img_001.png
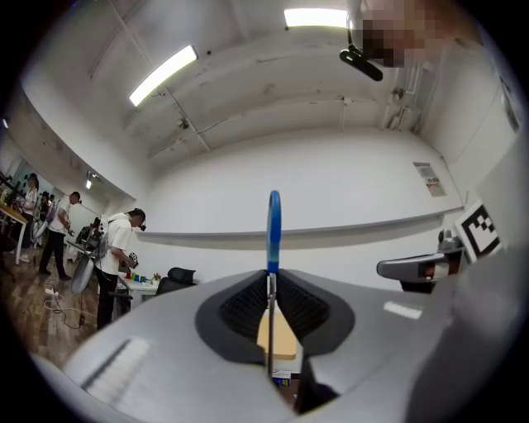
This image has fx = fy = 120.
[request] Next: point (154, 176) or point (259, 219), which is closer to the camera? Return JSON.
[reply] {"result": "point (259, 219)"}
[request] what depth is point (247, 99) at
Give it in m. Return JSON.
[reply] {"result_m": 1.43}
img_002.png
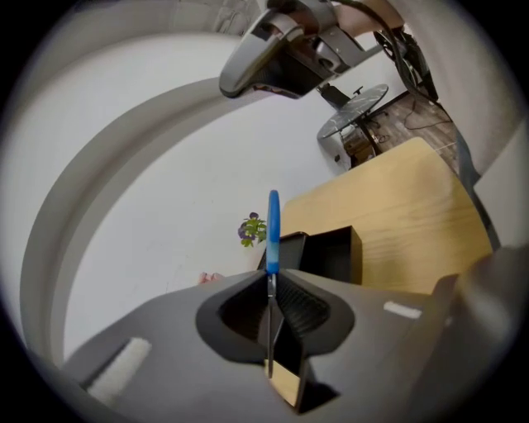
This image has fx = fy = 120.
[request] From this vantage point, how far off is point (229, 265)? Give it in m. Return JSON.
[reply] {"result_m": 0.44}
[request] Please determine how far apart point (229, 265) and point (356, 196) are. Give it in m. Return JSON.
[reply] {"result_m": 0.47}
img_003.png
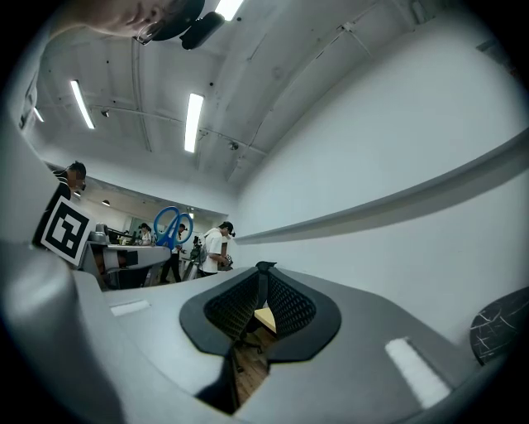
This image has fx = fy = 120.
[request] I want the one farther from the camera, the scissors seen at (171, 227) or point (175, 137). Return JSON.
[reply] {"result": "point (175, 137)"}
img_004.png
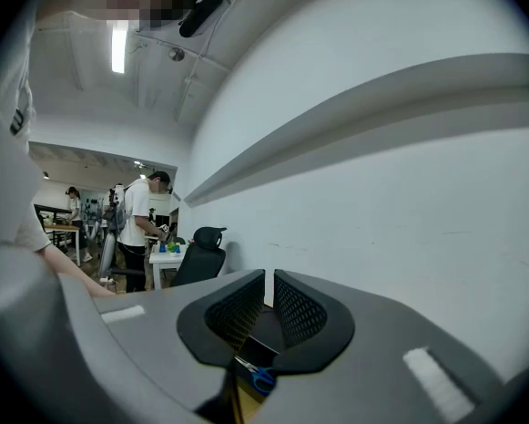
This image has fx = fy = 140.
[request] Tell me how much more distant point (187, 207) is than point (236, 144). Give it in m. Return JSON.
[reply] {"result_m": 1.62}
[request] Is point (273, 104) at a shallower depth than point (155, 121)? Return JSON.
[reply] {"result": true}
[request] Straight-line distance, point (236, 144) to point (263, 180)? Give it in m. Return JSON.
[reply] {"result_m": 0.27}
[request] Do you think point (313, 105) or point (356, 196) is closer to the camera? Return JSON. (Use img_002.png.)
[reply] {"result": "point (356, 196)"}
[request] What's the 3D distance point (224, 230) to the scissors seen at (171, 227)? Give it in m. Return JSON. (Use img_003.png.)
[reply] {"result_m": 1.77}
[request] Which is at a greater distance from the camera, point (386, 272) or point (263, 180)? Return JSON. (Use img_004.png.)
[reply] {"result": "point (263, 180)"}
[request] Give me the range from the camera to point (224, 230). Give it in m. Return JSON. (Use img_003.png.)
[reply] {"result_m": 1.88}
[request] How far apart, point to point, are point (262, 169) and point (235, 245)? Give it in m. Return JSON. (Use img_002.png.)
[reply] {"result_m": 0.41}
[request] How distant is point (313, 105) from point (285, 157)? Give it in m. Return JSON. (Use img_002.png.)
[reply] {"result_m": 1.57}
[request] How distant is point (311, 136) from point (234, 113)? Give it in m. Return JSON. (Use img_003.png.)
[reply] {"result_m": 1.36}
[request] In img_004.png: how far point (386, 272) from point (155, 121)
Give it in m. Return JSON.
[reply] {"result_m": 3.55}
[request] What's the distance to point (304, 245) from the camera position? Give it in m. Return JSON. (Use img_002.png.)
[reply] {"result_m": 0.24}
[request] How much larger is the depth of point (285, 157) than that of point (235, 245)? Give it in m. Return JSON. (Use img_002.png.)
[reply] {"result_m": 0.29}
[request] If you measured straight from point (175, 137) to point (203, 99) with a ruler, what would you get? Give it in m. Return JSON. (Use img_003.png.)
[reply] {"result_m": 1.69}
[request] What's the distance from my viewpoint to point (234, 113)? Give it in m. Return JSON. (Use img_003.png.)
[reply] {"result_m": 1.76}
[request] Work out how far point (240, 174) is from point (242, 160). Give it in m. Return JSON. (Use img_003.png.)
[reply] {"result_m": 0.53}
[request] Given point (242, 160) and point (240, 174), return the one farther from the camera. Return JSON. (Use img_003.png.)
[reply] {"result": "point (240, 174)"}
